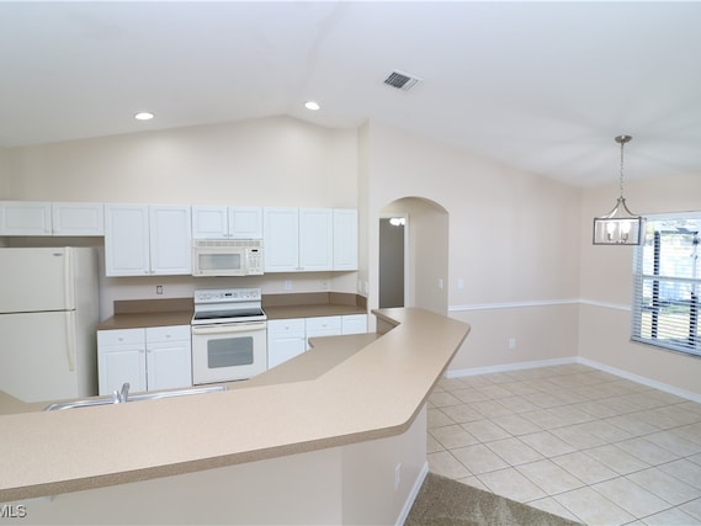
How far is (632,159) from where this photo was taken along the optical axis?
3883 mm

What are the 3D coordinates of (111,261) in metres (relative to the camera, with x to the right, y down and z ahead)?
(-2.41, -0.01, 3.57)

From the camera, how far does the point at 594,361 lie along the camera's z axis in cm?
501

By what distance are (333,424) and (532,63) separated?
2686 millimetres

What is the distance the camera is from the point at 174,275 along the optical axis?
3.93 meters

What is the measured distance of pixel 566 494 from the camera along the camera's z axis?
247cm

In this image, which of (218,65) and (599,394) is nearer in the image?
(218,65)

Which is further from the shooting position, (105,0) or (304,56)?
(304,56)

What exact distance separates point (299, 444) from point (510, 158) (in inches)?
173

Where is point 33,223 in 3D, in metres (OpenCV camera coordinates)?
(-3.05, -0.38, 3.37)

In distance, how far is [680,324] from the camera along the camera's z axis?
412 cm

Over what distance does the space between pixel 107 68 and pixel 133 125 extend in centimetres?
135

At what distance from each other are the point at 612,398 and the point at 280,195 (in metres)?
4.36

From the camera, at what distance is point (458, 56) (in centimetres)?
258

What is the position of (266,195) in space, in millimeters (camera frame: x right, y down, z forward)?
(-1033, -829, 4420)

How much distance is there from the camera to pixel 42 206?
11.1ft

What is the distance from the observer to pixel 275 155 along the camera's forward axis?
4.44 m

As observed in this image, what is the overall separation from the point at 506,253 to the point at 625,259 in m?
1.38

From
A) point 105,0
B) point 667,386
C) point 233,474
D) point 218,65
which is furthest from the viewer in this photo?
point 667,386

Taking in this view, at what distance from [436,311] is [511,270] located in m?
1.11

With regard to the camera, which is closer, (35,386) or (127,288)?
(35,386)

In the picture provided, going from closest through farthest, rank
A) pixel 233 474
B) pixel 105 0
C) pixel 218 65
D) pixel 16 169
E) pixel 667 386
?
pixel 233 474 < pixel 105 0 < pixel 218 65 < pixel 16 169 < pixel 667 386

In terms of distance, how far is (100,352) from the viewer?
3359 mm
